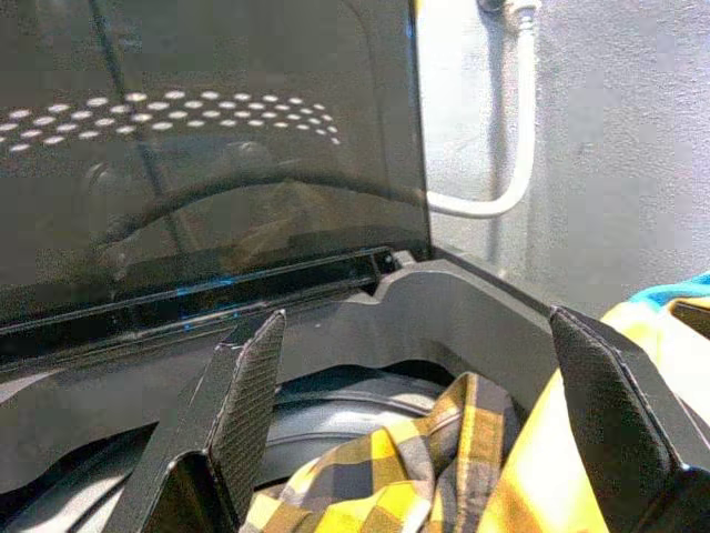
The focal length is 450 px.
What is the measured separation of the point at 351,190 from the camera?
0.39 m

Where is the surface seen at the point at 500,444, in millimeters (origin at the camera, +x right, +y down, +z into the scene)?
(91, 115, 294)

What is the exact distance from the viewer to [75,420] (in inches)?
13.58

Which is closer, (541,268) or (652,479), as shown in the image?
(652,479)

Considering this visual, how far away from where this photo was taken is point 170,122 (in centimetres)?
31.8

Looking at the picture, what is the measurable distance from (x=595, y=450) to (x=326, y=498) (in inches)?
11.33

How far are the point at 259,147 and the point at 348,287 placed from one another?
13.6 cm

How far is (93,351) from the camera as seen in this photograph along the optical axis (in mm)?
334

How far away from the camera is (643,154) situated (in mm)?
588

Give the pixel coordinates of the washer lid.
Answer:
[201,146]

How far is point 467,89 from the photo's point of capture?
2.162 ft

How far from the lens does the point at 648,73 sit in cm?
56.2

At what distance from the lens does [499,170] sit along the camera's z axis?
0.72 m

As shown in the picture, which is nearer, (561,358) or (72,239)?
(561,358)

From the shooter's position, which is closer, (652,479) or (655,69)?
(652,479)

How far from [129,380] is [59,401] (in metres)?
0.05

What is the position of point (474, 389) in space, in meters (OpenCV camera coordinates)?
(0.082, 0.088, 0.328)

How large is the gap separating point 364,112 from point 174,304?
213 mm
